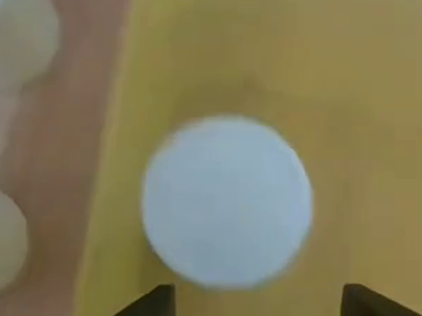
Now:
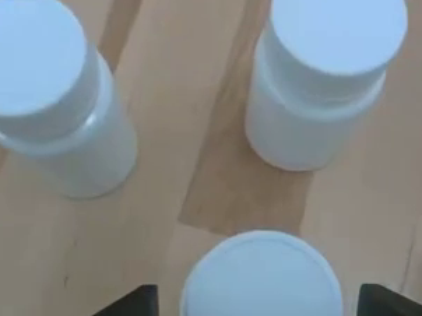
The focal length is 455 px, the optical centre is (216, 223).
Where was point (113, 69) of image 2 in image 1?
out of view
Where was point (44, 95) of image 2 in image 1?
out of view
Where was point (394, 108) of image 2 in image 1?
out of view
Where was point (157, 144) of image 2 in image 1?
out of view
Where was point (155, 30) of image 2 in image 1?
out of view
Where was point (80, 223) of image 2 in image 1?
out of view
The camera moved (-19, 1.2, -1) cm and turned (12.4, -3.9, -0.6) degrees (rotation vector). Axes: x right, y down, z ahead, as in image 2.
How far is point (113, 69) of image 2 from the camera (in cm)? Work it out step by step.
Match in image 1: out of view, so can't triangulate
Depth ≈ 18.9 cm
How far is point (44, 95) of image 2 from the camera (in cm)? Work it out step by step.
Match in image 1: out of view, so can't triangulate
Depth ≈ 11.1 cm
